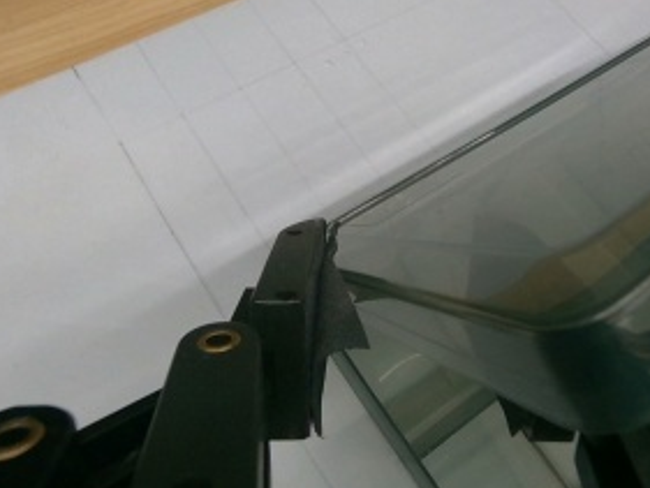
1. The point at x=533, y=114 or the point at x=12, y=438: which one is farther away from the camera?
the point at x=533, y=114
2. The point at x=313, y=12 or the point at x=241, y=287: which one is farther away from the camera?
the point at x=313, y=12
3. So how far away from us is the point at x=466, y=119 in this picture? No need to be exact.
241 millimetres
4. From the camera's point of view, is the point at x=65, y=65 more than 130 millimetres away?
yes
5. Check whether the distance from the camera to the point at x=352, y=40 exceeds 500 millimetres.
no
